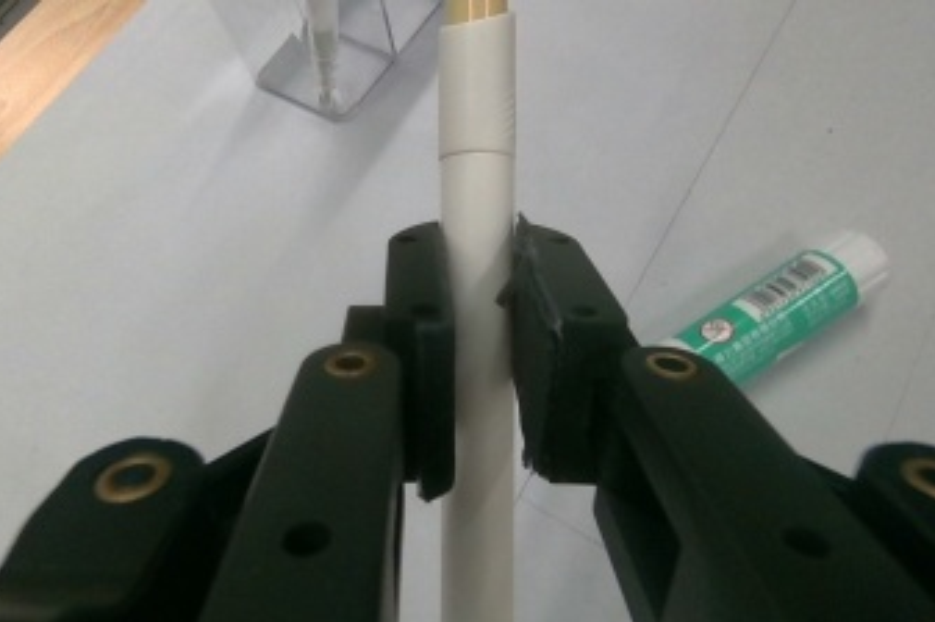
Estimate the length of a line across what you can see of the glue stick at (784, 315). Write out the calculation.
Real size ≈ 2.3 cm
Endpoints: (761, 280), (801, 341)
Size in the image = sqrt((801 - 761)^2 + (341 - 280)^2) = 73 px
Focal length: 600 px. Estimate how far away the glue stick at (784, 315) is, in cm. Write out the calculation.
Distance from the camera = focal length * real size / size in the image = 600 * 2.3 / 73 = 18.9 cm
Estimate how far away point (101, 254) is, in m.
0.27
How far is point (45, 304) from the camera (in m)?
0.26
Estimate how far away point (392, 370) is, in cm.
7.6
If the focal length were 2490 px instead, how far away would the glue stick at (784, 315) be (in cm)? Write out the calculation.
Distance from the camera = focal length * real size / size in the image = 2490 * 2.3 / 73 = 78.5 cm
